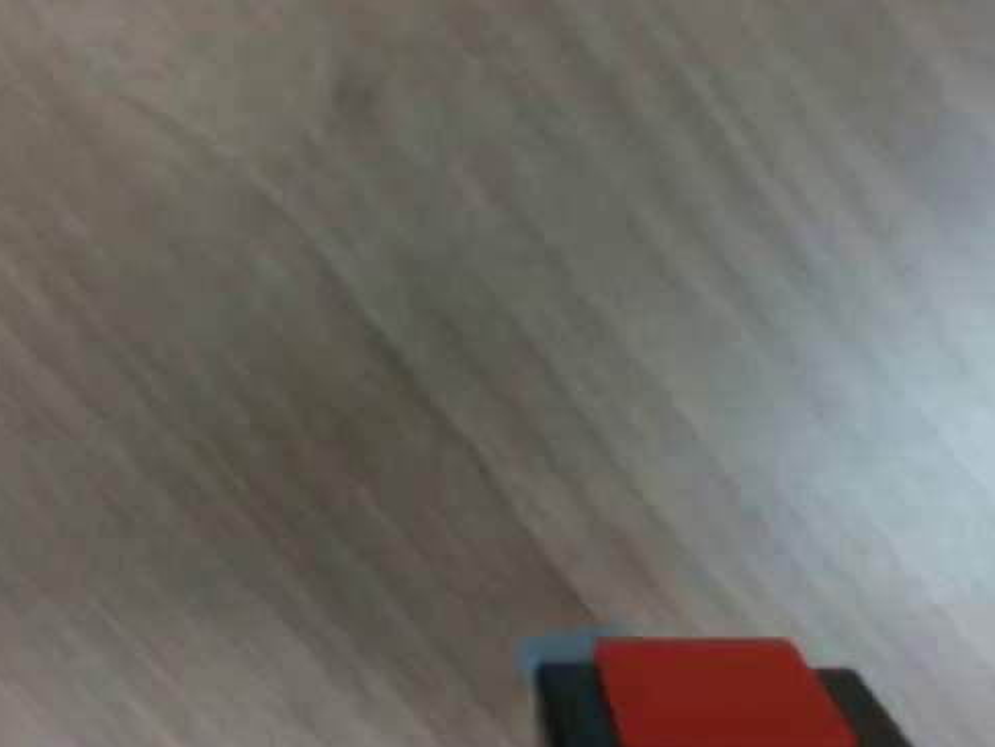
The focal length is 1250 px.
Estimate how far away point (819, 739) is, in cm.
13.4
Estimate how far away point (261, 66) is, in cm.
16.6
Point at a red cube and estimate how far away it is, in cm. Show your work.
Location: (721, 719)
Edges: (613, 719), (842, 719)
Size in the image = 842 - 613 = 229 px
Physical size: about 2.5 cm
Depth = focal length * physical size / size in the image = 1250 * 2.5 / 229 = 13.6 cm
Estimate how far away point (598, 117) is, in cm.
17.2
